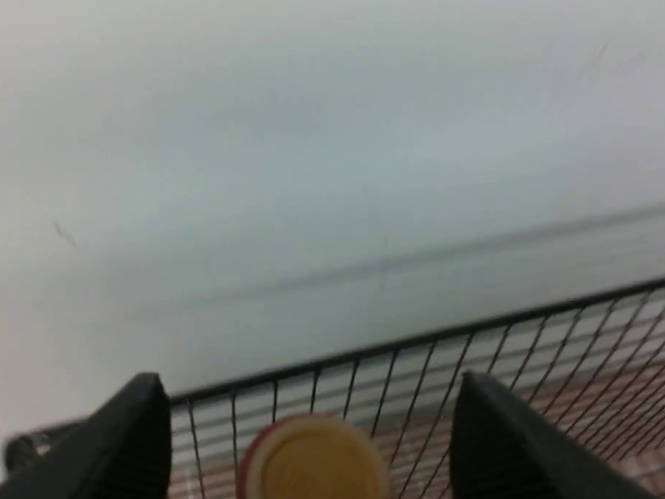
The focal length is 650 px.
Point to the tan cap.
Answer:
(315, 468)

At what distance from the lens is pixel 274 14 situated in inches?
10.09

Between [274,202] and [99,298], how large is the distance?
0.344 ft

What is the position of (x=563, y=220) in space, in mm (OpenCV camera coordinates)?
(133, -16, 385)

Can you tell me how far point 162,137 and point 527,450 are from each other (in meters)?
0.228

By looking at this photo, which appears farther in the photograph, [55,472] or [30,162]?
[30,162]

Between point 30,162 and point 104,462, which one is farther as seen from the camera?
point 30,162

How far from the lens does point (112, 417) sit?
9.3 cm

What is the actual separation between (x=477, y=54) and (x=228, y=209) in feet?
0.439

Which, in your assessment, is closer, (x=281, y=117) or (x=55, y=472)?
(x=55, y=472)

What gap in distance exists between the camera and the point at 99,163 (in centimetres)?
28.0

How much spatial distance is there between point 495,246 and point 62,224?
0.774 ft

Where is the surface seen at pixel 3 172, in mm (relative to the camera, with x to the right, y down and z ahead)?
(-139, -33, 272)

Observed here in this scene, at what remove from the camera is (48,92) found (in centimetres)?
25.4

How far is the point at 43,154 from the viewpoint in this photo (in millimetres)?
271

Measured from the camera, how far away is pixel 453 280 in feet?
1.301

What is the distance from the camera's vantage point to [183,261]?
0.331 meters

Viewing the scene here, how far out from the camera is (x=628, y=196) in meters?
0.384
